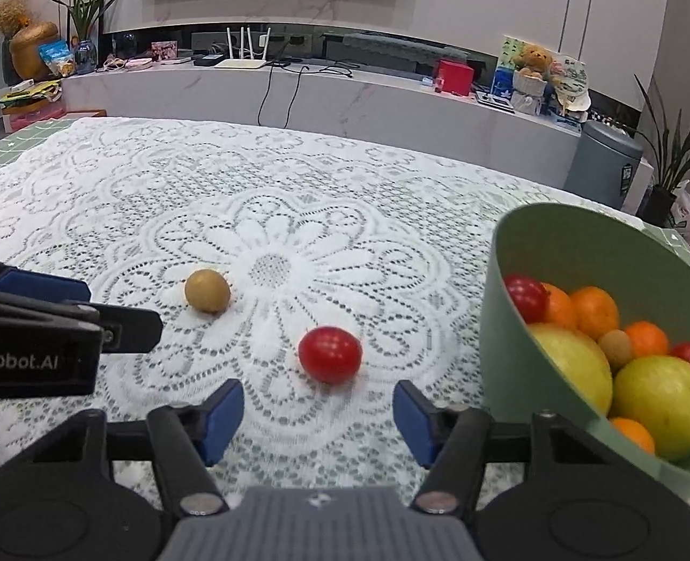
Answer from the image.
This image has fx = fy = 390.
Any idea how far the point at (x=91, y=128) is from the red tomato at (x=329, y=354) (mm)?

It comes to 555 millimetres.

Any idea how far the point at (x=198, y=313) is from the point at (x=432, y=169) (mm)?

It comes to 329 millimetres.

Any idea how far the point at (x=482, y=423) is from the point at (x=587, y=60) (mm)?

It comes to 1879 millimetres.

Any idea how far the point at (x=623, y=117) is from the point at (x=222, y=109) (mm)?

It comes to 1791 millimetres.

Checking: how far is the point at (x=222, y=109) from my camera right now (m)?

Estimated at 1.506 metres.

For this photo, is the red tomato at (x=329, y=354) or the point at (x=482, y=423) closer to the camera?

The point at (x=482, y=423) is closer to the camera.

